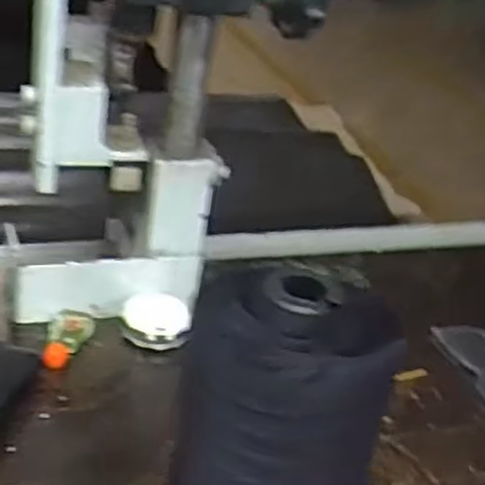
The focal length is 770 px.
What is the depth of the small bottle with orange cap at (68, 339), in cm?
53.1
